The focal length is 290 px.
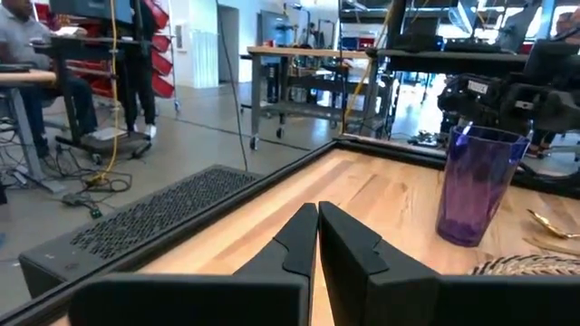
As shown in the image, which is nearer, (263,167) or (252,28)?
(263,167)

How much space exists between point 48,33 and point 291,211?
272.5 centimetres

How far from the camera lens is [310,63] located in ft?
11.368

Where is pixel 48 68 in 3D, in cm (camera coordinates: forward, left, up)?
(223.6, 187.8, 75.1)

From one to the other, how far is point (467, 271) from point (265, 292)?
413 millimetres

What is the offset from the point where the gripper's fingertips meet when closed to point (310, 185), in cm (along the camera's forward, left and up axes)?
(46.9, -2.5, -1.9)

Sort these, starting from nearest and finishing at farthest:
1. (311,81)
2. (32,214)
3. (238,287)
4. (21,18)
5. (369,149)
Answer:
(238,287) < (369,149) < (32,214) < (21,18) < (311,81)

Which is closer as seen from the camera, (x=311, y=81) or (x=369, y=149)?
(x=369, y=149)

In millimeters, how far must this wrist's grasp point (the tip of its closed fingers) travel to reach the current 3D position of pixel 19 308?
312

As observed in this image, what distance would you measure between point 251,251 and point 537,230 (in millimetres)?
452

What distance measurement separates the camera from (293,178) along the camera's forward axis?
0.603m

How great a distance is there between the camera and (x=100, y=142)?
2.593 m

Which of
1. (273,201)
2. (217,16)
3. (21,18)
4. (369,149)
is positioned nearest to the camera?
(273,201)

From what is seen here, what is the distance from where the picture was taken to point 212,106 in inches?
193.76

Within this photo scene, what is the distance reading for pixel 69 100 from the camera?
7.694 ft

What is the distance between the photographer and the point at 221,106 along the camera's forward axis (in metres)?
4.955

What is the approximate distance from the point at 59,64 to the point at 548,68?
285.1 centimetres

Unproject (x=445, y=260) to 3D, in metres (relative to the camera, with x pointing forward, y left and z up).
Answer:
(0.380, -0.199, -0.123)

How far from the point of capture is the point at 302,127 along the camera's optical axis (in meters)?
4.105

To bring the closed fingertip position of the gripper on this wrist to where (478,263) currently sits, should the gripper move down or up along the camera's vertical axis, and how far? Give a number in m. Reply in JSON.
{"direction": "down", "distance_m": 0.108}

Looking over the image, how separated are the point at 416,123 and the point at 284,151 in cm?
219.5

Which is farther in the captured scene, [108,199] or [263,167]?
[263,167]

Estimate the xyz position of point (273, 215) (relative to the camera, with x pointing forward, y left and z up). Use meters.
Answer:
(0.462, 0.030, -0.079)

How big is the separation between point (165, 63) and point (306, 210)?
15.919 ft

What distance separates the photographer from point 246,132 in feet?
11.985

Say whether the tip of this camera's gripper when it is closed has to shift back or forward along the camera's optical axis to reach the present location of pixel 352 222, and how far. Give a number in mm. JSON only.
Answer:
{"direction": "back", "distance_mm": 24}

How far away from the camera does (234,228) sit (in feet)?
1.388
